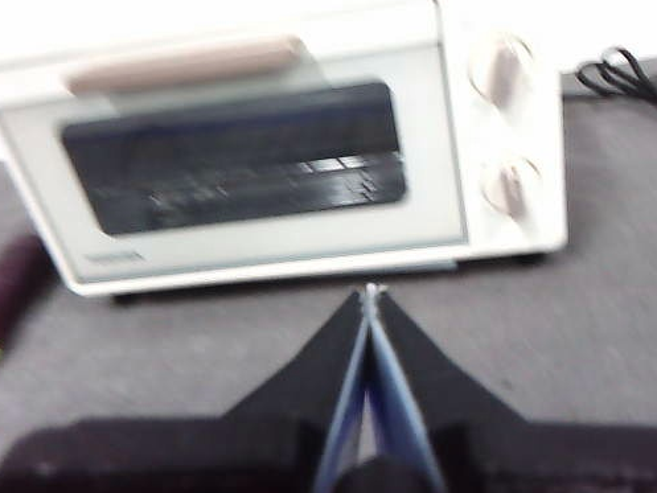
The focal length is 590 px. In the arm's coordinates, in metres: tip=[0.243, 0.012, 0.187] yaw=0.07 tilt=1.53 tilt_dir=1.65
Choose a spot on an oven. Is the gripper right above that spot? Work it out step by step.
Oven: at (272, 151)
Going straight down, the gripper lands: below the image
Offset right in the image: about -0.071 m
Offset up in the image: about 0.250 m
Image right, in the arm's axes = (cos(yaw), sin(yaw)) = (cos(0.07), sin(0.07)) = (0.998, 0.070)
Image up, in the arm's axes = (-sin(yaw), cos(yaw)) = (-0.070, 0.998)
Move = offset right * image right + offset up * image up = -0.071 * (0.998, 0.070) + 0.250 * (-0.070, 0.998) = (-0.088, 0.245) m
New position = tip + move = (0.243, 0.012) + (-0.088, 0.245) = (0.155, 0.257) m
Length of the move = sqrt((-0.088)^2 + 0.245^2) = 0.260 m
Lined up (within 0.02 m)? 0.260 >= 0.02, so no
